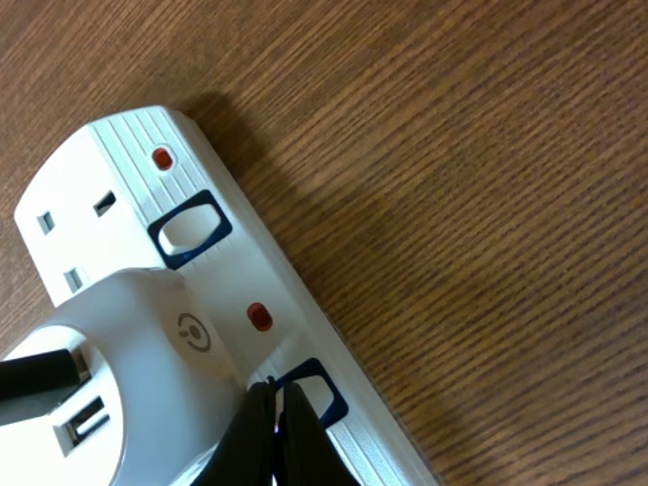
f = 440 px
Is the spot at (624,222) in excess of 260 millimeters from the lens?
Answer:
No
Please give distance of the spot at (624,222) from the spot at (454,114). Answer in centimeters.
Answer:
I'd say 4.6 centimeters.
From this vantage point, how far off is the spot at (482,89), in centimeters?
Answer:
11.7 centimeters or so.
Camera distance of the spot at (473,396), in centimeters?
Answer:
11.4 centimeters from the camera.
